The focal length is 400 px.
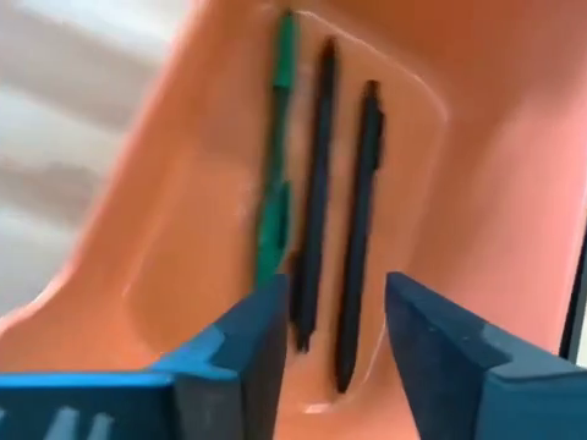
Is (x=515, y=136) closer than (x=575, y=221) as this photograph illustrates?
No

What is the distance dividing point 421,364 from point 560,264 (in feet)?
0.304

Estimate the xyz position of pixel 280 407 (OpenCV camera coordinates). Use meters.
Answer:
(-0.005, 0.081, 0.171)

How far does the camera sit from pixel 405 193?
20.0 cm

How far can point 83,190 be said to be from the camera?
0.528 ft

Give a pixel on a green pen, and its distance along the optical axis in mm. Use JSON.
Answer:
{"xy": [272, 183], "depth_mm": 180}

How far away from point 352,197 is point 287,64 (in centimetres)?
7.0

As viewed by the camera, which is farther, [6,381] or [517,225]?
[517,225]

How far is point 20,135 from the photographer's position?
6.19 inches

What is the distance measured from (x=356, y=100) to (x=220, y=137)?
0.232 ft

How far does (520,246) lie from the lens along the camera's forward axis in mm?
153

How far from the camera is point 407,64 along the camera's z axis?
8.11 inches

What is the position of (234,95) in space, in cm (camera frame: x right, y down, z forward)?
(-2.7, -5.7, 18.2)

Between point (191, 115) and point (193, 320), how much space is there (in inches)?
3.48

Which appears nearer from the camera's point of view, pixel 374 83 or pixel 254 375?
pixel 254 375

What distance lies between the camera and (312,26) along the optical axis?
0.196 meters

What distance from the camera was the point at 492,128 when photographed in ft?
0.619

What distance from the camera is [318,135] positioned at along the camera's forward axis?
187mm
